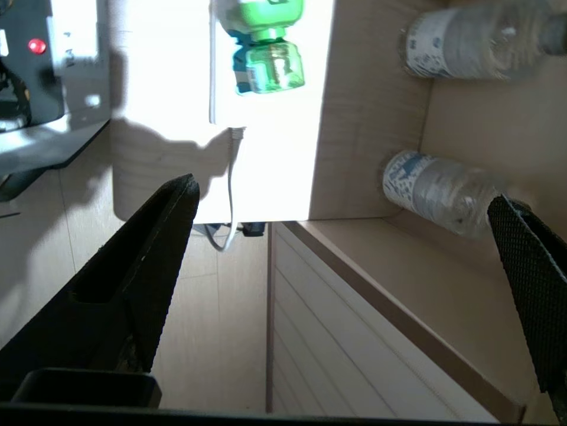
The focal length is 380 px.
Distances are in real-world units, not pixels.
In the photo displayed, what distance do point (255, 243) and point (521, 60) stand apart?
111.8 centimetres

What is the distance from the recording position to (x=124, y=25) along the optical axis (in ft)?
1.139

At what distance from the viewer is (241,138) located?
1.352 feet

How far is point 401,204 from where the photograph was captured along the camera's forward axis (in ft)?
1.433

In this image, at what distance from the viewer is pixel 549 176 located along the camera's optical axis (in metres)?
0.337

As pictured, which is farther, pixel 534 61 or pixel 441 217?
pixel 441 217

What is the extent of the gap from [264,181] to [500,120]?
0.869 feet

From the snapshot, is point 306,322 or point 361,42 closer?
point 361,42

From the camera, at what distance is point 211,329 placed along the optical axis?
4.698 ft

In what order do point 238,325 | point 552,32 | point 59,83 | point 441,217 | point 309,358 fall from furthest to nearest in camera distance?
point 238,325
point 309,358
point 59,83
point 441,217
point 552,32

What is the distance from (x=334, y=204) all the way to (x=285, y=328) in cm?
86.9

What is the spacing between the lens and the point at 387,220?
0.512m

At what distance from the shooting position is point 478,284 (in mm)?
353

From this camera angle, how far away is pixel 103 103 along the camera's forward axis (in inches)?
32.85

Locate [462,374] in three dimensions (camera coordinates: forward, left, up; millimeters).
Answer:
(236, -116, -104)

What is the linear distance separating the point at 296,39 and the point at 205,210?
206 millimetres

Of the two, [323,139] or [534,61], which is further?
[323,139]

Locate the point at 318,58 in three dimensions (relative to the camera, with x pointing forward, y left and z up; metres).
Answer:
(0.414, -0.038, 0.167)

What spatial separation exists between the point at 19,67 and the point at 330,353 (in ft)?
2.978

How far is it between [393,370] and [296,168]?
0.451m

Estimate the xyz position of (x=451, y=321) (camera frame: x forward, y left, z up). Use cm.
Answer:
(28.5, -13.0, -8.4)

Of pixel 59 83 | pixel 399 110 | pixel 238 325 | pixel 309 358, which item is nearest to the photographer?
pixel 399 110

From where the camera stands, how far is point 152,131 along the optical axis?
0.383 m
